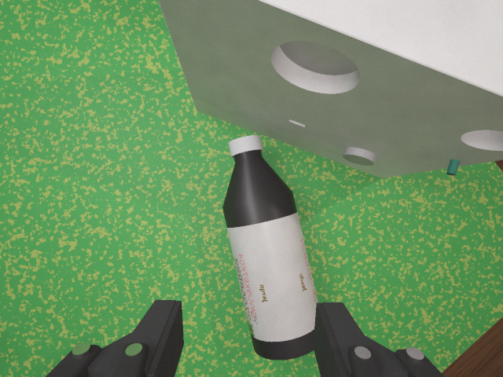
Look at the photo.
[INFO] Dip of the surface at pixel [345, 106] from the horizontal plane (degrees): 90 deg
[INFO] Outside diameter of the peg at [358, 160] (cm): 3cm
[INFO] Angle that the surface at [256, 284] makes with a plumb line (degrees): 55 deg
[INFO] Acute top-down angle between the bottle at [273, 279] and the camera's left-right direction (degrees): 77 deg
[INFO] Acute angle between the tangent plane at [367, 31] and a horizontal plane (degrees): 0 deg
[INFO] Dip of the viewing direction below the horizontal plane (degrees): 85 deg
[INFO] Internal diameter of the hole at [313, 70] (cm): 5cm
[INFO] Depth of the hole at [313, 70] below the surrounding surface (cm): 1cm
